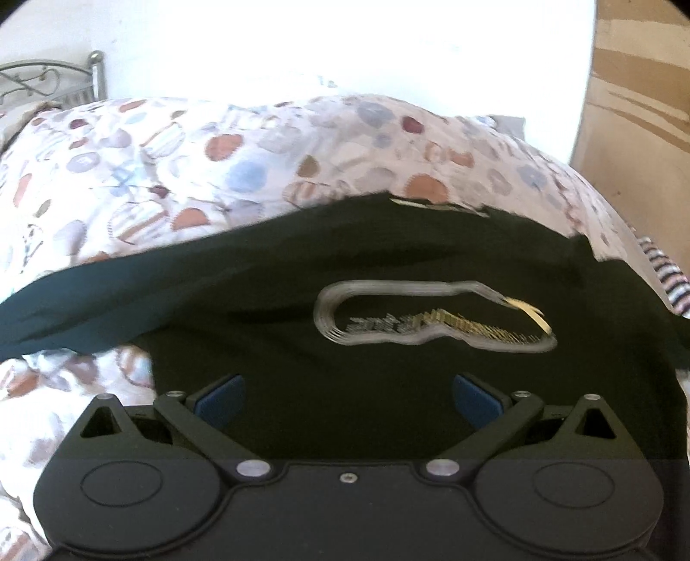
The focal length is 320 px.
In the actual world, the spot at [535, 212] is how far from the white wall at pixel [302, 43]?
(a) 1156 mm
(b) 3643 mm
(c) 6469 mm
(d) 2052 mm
(a) 1156 mm

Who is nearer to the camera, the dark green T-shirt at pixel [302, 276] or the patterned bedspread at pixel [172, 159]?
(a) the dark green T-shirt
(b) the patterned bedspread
(a) the dark green T-shirt

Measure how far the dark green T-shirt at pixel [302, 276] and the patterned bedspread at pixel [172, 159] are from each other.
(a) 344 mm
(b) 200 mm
(a) 344 mm

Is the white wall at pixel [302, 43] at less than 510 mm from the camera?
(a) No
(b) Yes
(a) No

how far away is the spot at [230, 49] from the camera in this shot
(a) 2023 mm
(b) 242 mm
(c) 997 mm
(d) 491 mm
(c) 997 mm

